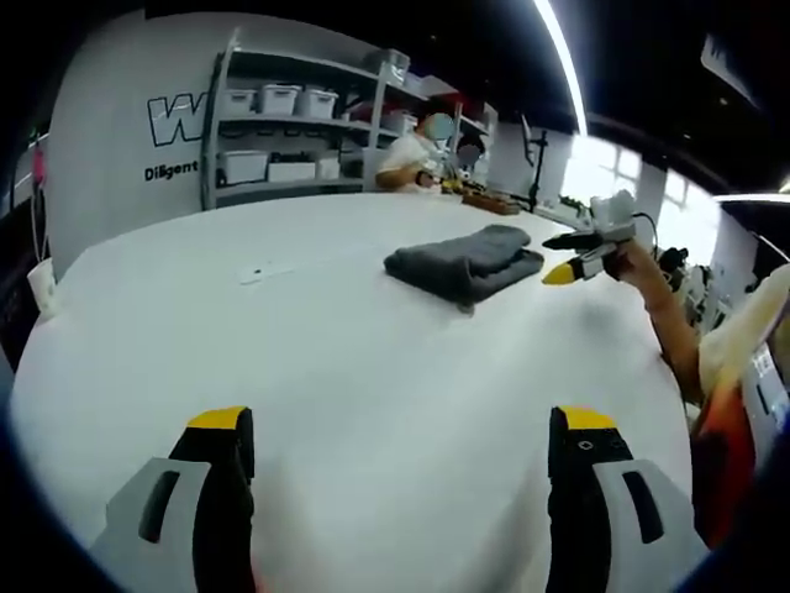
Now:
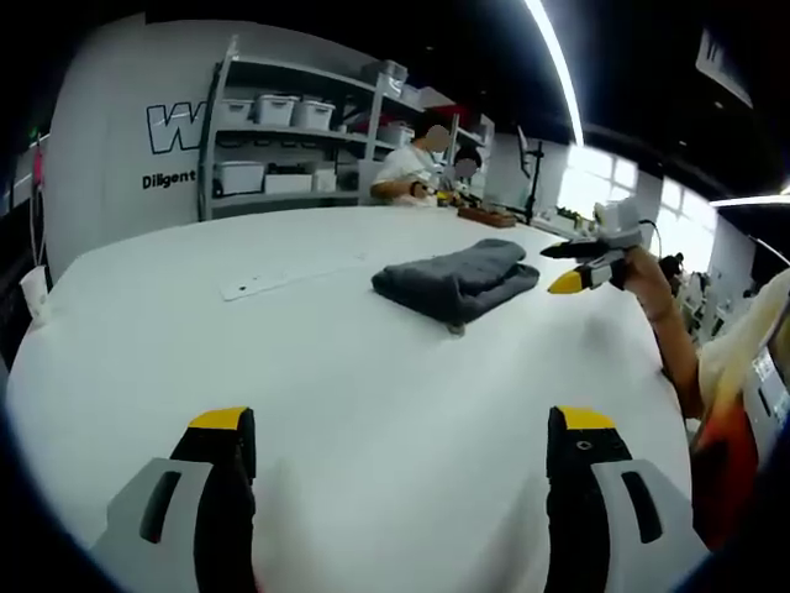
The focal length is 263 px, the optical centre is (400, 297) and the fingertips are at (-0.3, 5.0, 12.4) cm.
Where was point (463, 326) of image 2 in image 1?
[473, 306]
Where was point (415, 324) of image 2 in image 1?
[425, 306]
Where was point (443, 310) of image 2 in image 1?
[453, 291]
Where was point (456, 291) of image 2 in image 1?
[466, 272]
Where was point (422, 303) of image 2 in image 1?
[433, 284]
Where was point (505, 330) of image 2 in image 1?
[512, 313]
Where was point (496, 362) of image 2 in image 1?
[504, 342]
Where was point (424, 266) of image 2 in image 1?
[434, 249]
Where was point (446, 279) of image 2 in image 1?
[456, 261]
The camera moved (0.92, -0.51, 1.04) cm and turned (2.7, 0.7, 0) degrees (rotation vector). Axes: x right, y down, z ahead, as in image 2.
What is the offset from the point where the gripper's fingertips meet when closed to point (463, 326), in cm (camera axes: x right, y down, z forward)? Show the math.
In image 1: (473, 306)
Lens distortion: small
With the camera's turn undone = (473, 306) rotated by (-2.7, -0.7, 0) degrees = (470, 318)
Parallax in y = 318 - 326 = -8 px, too small to triangulate
Depth ≈ 30.2 cm
Right of the camera ≈ 7.4 cm
Down from the camera ≈ 3.5 cm
Offset = (right, down, depth) - fingertips = (7.4, 3.5, 30.2) - (-0.3, 5.0, 12.4) = (7.7, -1.5, 17.8) cm
Would the fingertips close on that exact spot? no
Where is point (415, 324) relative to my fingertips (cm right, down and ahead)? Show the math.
In image 1: (425, 306)
Lens distortion: small
With the camera's turn undone = (425, 306) rotated by (-2.7, -0.7, 0) degrees = (422, 318)
Parallax in x = 422 - 415 = 7 px, too small to triangulate
Depth ≈ 30.0 cm
Right of the camera = (x - centre x) * depth / focal length = (415 - 400) * 30.0 / 263 = 1.7 cm
Down from the camera = (y - centre y) * depth / focal length = (324 - 297) * 30.0 / 263 = 3.1 cm
Offset = (right, down, depth) - fingertips = (1.7, 3.1, 30.0) - (-0.3, 5.0, 12.4) = (2.0, -1.9, 17.6) cm
Would the fingertips close on that exact spot? no
